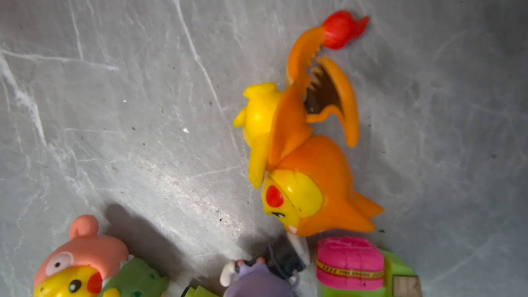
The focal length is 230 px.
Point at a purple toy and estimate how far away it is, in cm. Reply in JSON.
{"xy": [259, 293], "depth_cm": 9.4}
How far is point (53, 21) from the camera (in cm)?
11.9
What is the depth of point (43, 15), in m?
0.119
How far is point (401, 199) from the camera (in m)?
0.115
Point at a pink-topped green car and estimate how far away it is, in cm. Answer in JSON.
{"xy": [370, 287], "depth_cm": 10.0}
